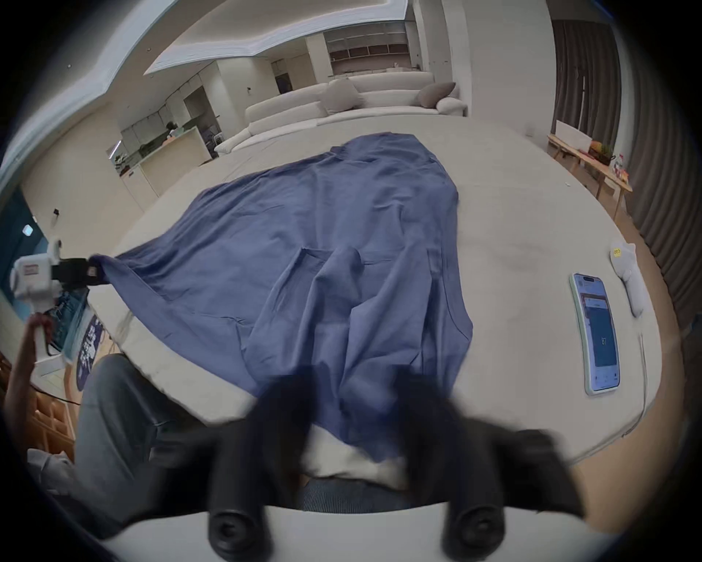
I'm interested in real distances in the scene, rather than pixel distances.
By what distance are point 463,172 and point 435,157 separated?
0.074m

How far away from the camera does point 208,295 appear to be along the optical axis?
250 millimetres

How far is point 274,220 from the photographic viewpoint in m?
0.306

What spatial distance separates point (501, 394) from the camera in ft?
0.406

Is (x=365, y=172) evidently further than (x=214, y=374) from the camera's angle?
Yes

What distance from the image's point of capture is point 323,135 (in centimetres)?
61.7

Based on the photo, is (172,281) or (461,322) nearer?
(461,322)

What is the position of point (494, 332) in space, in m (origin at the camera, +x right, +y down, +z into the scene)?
(0.130, 0.046, 0.156)

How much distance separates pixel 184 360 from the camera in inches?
7.70

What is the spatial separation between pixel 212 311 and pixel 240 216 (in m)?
0.201

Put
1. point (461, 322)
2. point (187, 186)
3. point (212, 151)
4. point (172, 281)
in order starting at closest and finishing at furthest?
point (461, 322)
point (172, 281)
point (187, 186)
point (212, 151)

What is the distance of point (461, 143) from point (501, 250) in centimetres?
40.7

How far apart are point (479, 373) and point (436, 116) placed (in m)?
1.012

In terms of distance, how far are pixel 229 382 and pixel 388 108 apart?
2192 millimetres

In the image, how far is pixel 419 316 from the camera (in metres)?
0.167

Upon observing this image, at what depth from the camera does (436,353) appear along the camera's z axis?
0.157m

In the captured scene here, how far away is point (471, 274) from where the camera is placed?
0.196 metres

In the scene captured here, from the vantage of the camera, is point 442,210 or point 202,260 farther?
point 202,260

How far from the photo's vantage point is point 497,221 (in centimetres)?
23.3

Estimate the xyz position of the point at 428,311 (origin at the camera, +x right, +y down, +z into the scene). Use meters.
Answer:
(0.069, 0.027, 0.174)

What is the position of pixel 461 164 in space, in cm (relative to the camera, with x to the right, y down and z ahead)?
(22.7, -23.9, 34.3)

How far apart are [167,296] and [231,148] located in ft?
8.093

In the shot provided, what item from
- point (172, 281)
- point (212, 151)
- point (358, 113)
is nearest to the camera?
point (172, 281)
